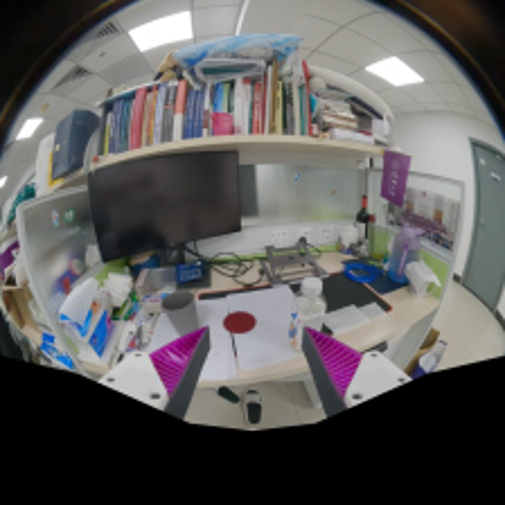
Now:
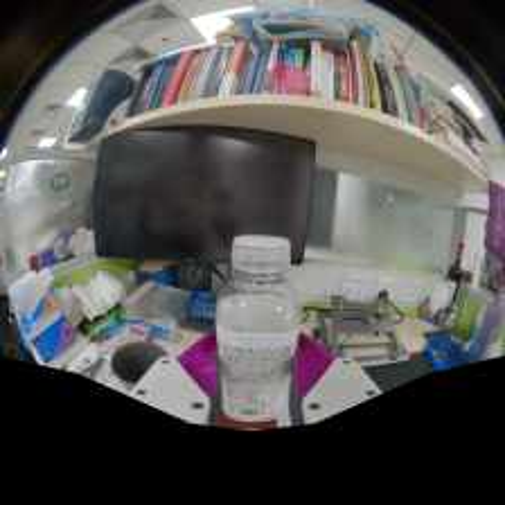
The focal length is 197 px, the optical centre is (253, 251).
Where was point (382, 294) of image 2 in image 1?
[301, 239]
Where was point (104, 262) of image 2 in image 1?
[108, 266]
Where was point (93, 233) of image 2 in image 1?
[97, 247]
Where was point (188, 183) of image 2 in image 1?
[161, 196]
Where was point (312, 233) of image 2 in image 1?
[243, 209]
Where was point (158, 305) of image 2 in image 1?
[159, 280]
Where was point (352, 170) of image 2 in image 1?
[266, 161]
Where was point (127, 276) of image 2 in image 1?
[124, 270]
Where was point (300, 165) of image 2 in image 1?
[230, 169]
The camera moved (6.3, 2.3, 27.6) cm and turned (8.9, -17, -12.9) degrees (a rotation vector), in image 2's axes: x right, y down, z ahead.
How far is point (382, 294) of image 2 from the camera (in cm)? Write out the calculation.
Match in image 1: (301, 239)
Lens distortion: too large to triangulate
Depth ≈ 49.8 cm
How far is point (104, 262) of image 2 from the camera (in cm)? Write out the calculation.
Match in image 1: (108, 266)
Lens distortion: too large to triangulate
Depth ≈ 44.0 cm
